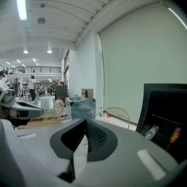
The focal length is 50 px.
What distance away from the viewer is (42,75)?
470.4cm

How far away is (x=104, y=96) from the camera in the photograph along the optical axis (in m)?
1.267

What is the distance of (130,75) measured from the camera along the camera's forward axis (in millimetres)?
780

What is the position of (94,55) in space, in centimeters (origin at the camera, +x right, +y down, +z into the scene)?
(4.5, -83.1, 106.5)

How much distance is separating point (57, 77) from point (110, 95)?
6.842 m

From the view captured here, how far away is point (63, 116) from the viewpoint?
49.12 inches

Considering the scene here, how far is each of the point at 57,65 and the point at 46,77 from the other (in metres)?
2.051

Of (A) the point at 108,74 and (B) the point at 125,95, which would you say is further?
(A) the point at 108,74

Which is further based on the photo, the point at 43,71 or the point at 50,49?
the point at 43,71

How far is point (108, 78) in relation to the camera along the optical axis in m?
1.121

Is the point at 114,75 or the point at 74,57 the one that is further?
the point at 74,57

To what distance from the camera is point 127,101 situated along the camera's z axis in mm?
869

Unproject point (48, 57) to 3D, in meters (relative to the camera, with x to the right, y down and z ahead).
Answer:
(-5.027, -4.124, 4.352)

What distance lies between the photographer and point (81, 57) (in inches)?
60.44

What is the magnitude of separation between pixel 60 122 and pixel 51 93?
5.136 metres

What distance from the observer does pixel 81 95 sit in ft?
5.578

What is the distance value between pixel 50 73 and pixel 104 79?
701.1cm
